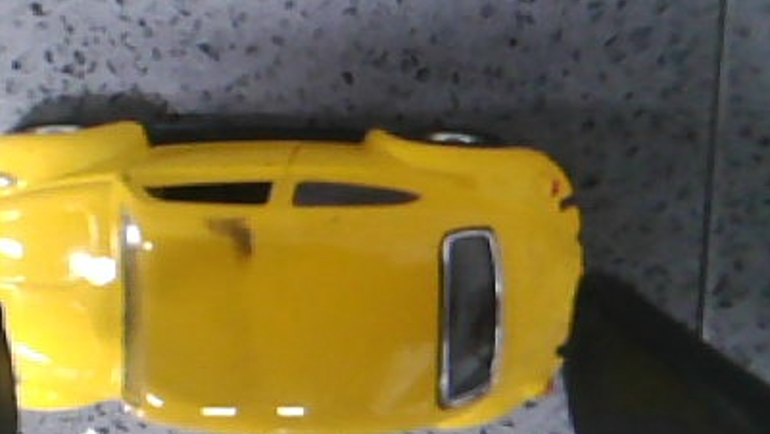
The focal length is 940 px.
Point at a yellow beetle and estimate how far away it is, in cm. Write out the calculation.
Location: (379, 281)
Edges: (263, 432), (272, 141)
Apparent size = sqrt((272 - 263)^2 + (432 - 141)^2) = 291 px
True size: about 4.3 cm
Distance from the camera = focal length * true size / apparent size = 940 * 4.3 / 291 = 13.9 cm
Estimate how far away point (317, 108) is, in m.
0.169
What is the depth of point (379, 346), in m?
0.133
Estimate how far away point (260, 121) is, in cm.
17.0
